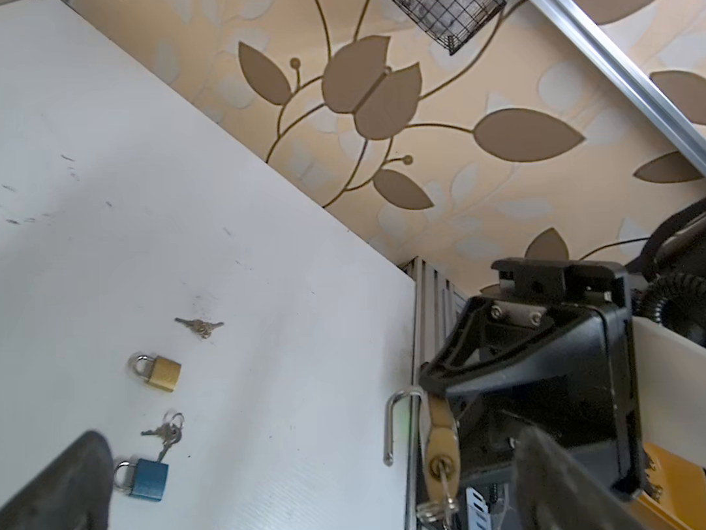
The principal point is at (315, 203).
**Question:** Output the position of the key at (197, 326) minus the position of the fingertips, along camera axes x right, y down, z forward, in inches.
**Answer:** -4.9, 2.5, 14.2

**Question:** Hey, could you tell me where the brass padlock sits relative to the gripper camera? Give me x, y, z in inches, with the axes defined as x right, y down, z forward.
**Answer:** -5.6, 5.5, 15.5

